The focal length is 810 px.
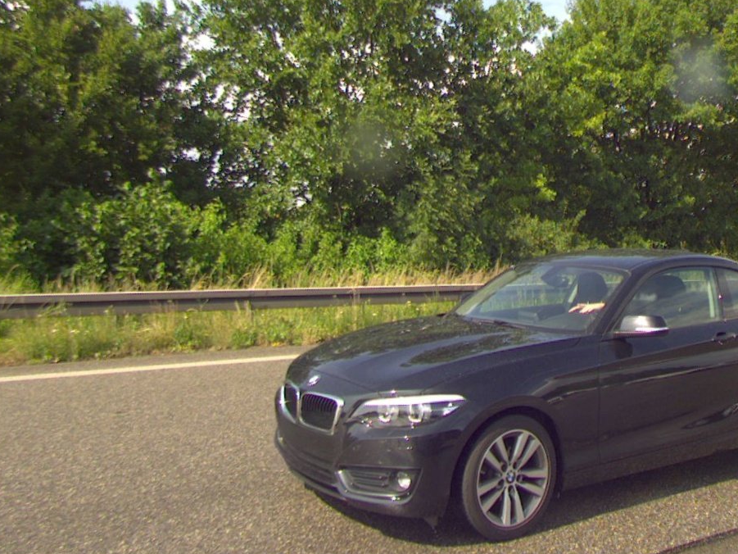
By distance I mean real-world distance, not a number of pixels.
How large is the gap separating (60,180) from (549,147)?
12038 millimetres

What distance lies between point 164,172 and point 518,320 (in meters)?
14.8

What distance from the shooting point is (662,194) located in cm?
2278

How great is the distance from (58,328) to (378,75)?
1052cm

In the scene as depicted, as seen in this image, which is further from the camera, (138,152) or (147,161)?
(147,161)

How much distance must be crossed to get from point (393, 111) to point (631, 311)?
47.6 feet

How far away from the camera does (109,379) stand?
29.5 feet

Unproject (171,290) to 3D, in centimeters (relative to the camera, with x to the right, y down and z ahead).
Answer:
(-335, 22, 1441)

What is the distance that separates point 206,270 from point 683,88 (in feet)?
49.3

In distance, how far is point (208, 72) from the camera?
2218cm

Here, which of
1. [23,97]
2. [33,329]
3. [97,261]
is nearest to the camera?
[33,329]

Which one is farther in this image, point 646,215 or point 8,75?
point 646,215

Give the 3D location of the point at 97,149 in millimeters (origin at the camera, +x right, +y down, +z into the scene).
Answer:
(-5743, -2622, 17946)

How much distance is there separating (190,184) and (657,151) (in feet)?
42.5

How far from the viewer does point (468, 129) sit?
19.5m

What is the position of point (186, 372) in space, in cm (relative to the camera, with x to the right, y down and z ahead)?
(-200, 101, 933)

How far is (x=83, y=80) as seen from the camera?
53.9ft

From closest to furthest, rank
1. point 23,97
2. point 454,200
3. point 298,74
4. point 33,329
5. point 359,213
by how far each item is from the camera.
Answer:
point 33,329
point 23,97
point 454,200
point 298,74
point 359,213

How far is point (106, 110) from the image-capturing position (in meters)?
16.6

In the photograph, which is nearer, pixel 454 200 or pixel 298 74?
pixel 454 200

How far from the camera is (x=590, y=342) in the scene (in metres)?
4.55

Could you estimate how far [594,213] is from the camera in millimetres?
24711

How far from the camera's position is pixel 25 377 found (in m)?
9.11
